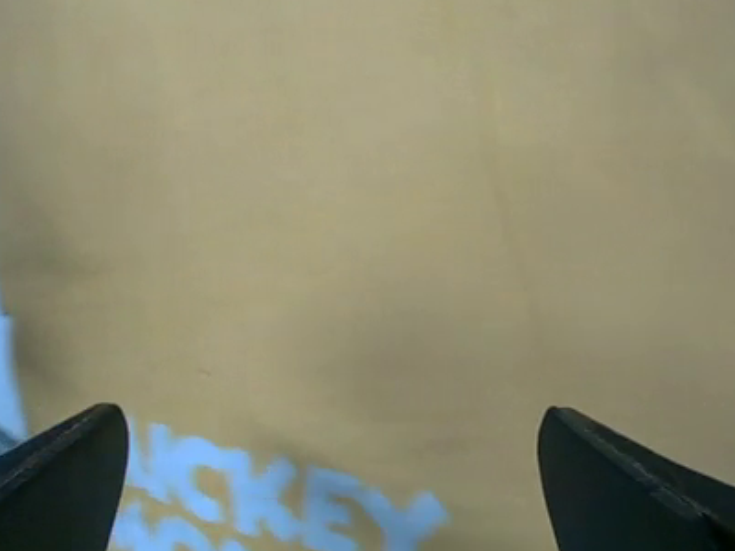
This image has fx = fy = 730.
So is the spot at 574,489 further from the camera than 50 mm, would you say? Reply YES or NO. YES
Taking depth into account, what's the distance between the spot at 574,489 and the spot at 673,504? 36 mm
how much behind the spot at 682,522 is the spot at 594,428 40 mm
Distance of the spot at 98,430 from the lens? 130 mm
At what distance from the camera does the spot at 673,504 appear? 89 mm
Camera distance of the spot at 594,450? 114 mm
